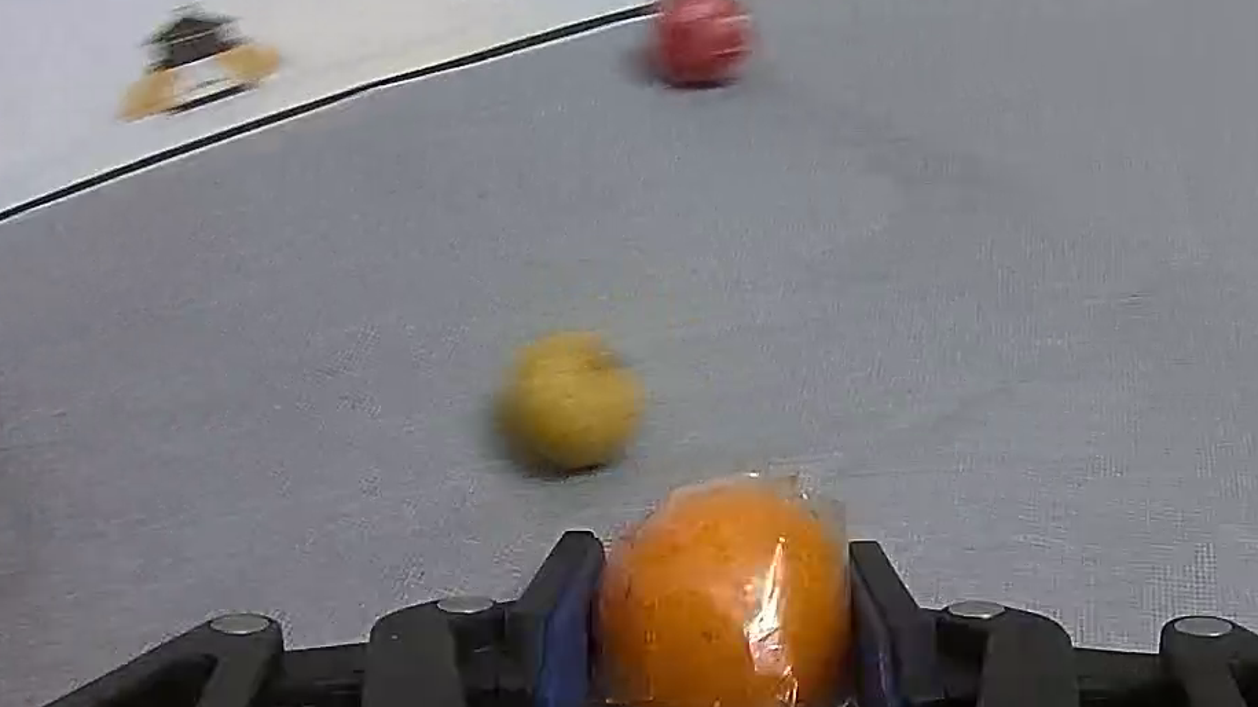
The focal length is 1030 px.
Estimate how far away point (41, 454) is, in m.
0.18
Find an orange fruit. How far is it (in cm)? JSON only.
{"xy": [721, 605], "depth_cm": 11.3}
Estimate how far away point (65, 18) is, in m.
0.32
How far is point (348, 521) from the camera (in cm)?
17.2
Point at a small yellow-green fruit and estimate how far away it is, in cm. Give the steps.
Location: (568, 395)
Endpoints: (551, 467), (594, 335)
Apparent span = √((594 − 551)² + (467 − 335)²) = 139 px
Physical span ≈ 2.7 cm
Distance = focal length × physical span / apparent span = 1030 × 2.7 / 139 = 20.0 cm
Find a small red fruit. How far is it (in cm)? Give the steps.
Location: (699, 22)
Endpoints: (653, 35), (751, 35)
Apparent span = 751 − 653 = 98 px
Physical span ≈ 3.0 cm
Distance = focal length × physical span / apparent span = 1030 × 3.0 / 98 = 31.5 cm
